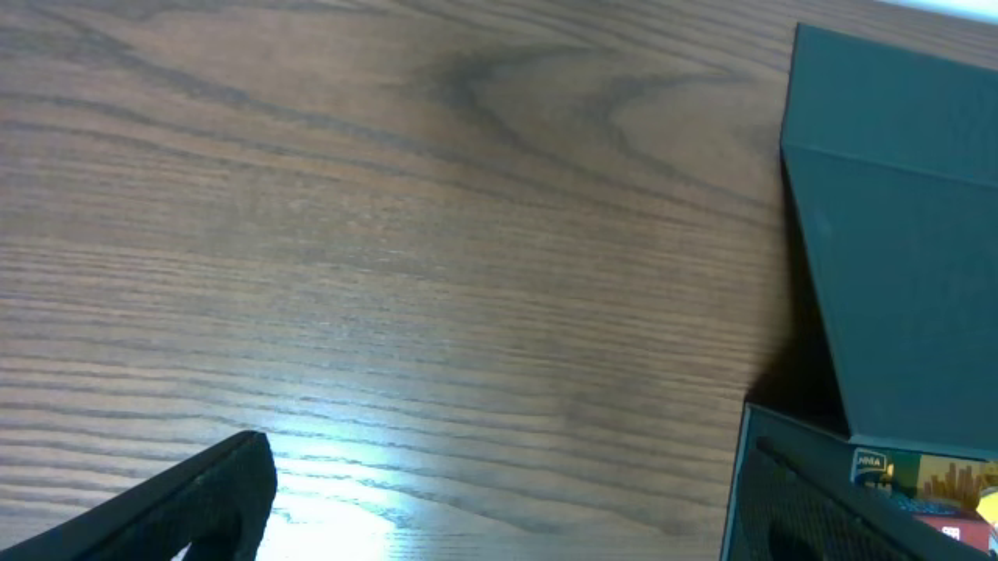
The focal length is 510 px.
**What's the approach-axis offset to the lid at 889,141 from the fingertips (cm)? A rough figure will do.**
27 cm

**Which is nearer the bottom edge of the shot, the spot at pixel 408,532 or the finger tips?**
the spot at pixel 408,532

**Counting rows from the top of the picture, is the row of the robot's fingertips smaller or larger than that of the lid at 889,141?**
larger

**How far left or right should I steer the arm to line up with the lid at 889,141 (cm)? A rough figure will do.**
right: 25 cm

